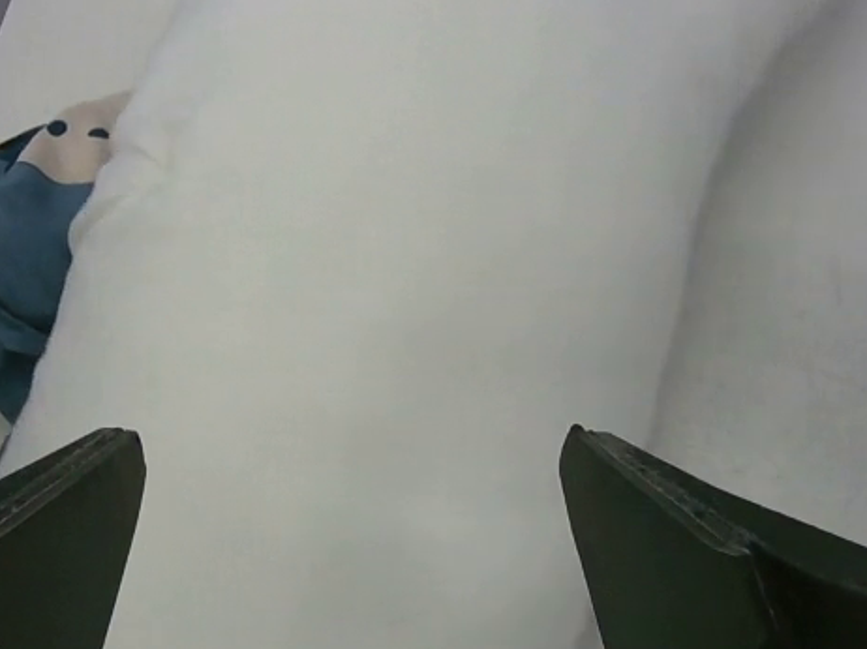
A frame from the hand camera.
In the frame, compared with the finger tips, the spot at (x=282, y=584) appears lower.
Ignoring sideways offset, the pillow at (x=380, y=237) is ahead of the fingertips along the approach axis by 15 cm.
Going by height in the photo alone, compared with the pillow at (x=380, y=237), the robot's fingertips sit lower.
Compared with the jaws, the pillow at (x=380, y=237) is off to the right.
